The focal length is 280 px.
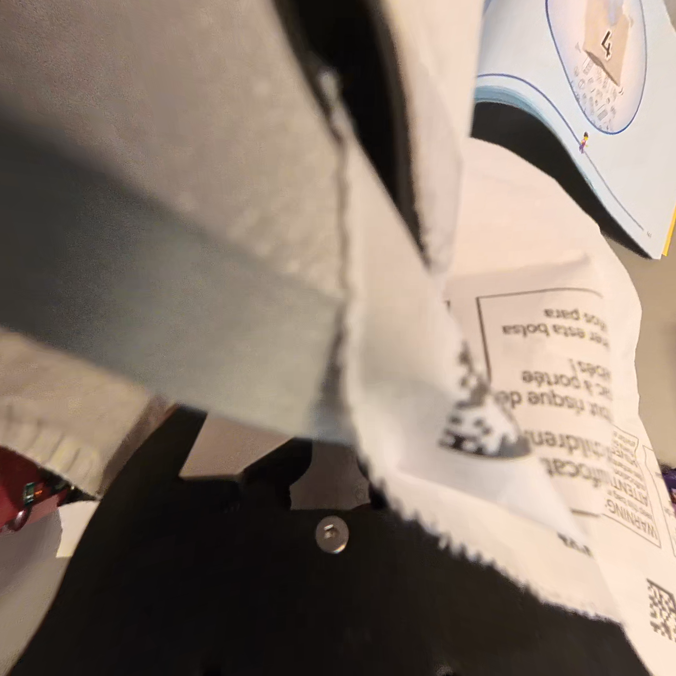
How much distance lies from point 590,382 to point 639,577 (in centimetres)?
7.4

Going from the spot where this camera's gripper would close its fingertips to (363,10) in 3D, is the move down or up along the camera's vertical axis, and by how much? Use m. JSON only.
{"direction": "up", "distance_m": 0.021}

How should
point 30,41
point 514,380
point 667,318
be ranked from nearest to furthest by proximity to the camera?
point 30,41, point 514,380, point 667,318

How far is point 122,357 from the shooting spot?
0.091 feet

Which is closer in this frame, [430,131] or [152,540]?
[430,131]

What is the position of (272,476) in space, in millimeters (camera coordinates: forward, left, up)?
(71, 16, -35)

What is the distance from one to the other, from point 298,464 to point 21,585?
151 mm

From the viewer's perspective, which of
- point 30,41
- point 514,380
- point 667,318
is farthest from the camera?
point 667,318

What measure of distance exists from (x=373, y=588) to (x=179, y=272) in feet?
0.171

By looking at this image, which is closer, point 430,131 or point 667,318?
point 430,131

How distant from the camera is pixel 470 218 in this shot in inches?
2.52

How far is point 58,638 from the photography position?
0.042 metres

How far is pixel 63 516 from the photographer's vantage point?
12.2 centimetres

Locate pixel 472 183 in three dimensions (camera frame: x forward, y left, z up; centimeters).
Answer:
(7.0, -3.3, 3.8)

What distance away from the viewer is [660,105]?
168 mm

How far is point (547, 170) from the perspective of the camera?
17.3 cm

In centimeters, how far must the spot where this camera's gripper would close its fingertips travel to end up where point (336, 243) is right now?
11.4

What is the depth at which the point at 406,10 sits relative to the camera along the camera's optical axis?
26mm

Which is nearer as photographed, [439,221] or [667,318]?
[439,221]

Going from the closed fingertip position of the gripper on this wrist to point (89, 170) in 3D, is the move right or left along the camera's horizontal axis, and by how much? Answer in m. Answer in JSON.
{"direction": "left", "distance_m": 0.020}

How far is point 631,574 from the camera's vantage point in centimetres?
7.5

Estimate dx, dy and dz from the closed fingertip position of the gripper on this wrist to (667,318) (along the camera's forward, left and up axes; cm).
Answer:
(2.8, -20.1, 0.4)

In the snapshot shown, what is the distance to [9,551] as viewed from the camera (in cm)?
12.3

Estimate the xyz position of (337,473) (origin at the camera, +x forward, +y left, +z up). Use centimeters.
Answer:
(14.0, 0.0, -6.7)

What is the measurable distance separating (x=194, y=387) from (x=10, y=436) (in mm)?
71

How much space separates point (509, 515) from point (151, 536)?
0.064m

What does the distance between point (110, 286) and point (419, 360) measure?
34 mm
